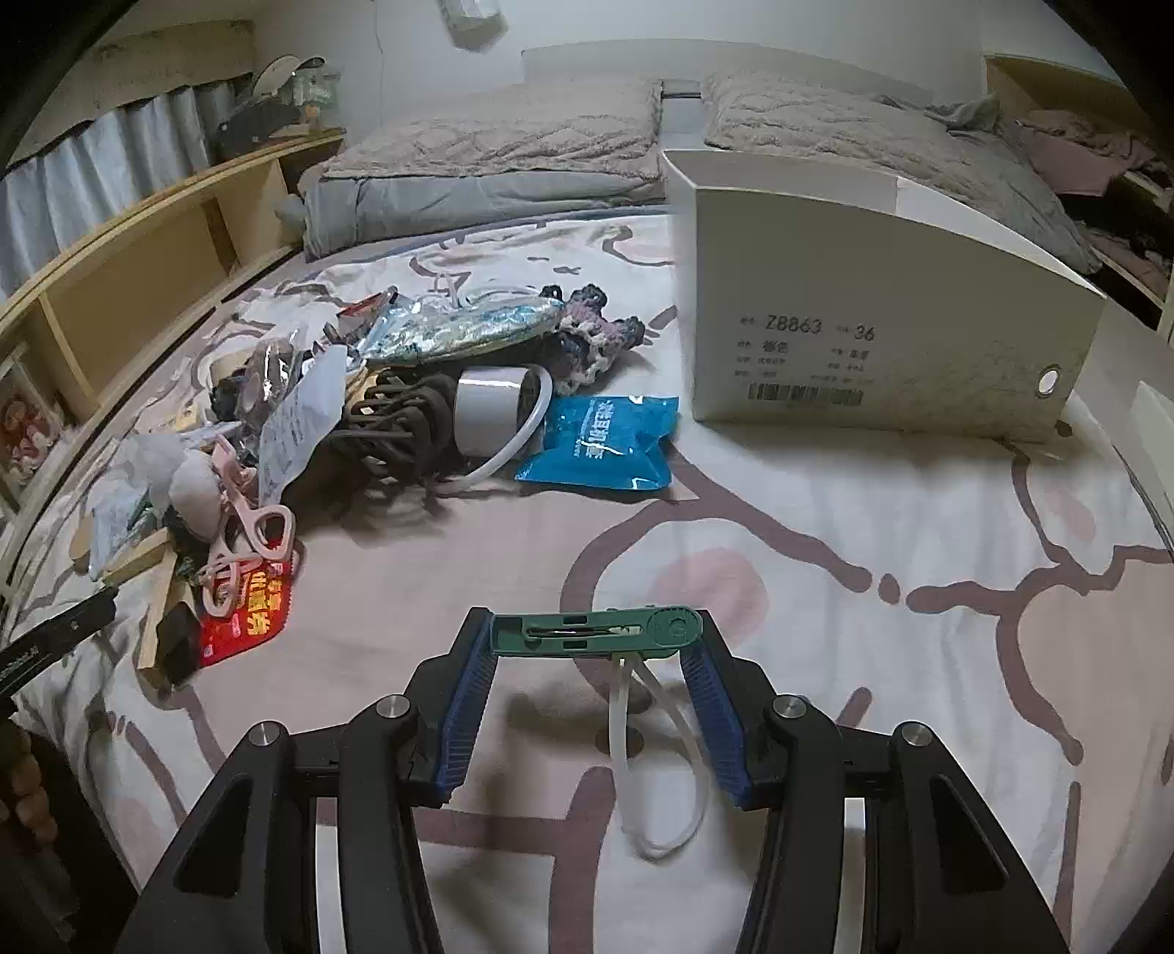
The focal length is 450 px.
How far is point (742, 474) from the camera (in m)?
0.19
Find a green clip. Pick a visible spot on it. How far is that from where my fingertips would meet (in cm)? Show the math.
Where the fingertips would meet: pixel (595, 629), depth ≈ 12.9 cm
Green clip: pixel (654, 630), depth ≈ 10.1 cm
Ahead = object depth − fingertip depth = 10.1 − 12.9 = -2.8 cm
Right of the fingertips ≈ 1.3 cm
Down from the fingertips ≈ -0.7 cm
Distance = √(ahead² + right² + down²) = √((-2.8)² + 1.3² + (-0.7)²) = 3.2 cm
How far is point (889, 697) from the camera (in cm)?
11.3
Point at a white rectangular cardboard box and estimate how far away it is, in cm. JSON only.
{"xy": [845, 296], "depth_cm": 15.7}
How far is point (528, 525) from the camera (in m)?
0.18
